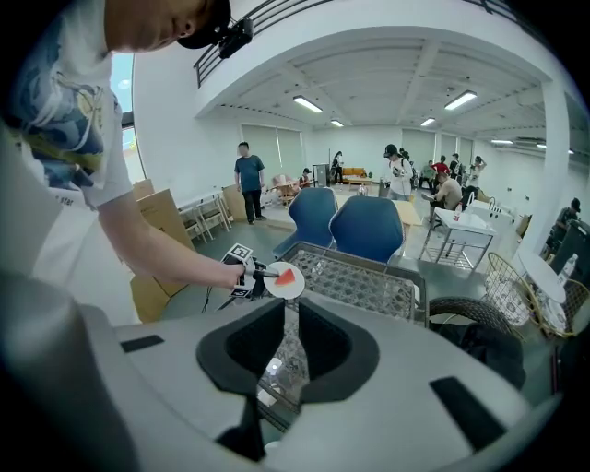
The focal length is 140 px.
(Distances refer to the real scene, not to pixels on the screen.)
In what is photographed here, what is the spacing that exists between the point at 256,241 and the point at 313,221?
1.292 metres

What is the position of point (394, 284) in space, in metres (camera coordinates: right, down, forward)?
(0.368, 0.192, 0.432)

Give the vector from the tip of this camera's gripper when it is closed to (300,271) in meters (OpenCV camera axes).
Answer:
(0.029, 0.100, 0.425)

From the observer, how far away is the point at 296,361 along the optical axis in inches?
11.07

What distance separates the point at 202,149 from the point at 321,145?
5310 millimetres

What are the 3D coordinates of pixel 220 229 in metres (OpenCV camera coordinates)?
(-1.571, -0.072, 2.773)

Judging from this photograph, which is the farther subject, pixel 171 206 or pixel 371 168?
pixel 371 168

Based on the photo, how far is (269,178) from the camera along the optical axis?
4.508m

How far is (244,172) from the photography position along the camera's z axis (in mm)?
2593

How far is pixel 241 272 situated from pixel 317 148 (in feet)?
23.471

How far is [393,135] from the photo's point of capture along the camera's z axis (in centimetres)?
429.2

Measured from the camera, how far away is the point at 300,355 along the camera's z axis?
11.62 inches

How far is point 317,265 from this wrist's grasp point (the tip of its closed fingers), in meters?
0.508

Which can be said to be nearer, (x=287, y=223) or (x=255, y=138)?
(x=287, y=223)

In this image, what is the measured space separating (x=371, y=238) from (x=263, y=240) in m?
1.716

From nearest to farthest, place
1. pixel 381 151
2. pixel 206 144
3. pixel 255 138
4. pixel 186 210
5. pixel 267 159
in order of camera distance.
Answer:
pixel 186 210 → pixel 206 144 → pixel 255 138 → pixel 267 159 → pixel 381 151

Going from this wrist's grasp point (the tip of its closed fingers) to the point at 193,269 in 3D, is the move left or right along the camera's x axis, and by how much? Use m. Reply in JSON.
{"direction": "left", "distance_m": 0.249}

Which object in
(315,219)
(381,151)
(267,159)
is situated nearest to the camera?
(315,219)

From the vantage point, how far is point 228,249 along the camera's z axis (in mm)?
2038

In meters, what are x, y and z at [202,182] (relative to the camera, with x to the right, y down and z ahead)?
(-2.042, -1.120, 2.667)

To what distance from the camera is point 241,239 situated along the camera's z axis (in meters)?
2.306

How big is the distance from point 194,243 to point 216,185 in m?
1.293

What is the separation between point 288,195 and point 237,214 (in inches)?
69.58

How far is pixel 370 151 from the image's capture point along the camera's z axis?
5.070 m

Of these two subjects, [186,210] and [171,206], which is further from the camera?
[186,210]

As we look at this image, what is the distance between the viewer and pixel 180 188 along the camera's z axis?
90.67 inches

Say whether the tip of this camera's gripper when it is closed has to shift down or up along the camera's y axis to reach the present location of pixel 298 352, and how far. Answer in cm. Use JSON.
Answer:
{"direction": "down", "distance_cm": 26.7}
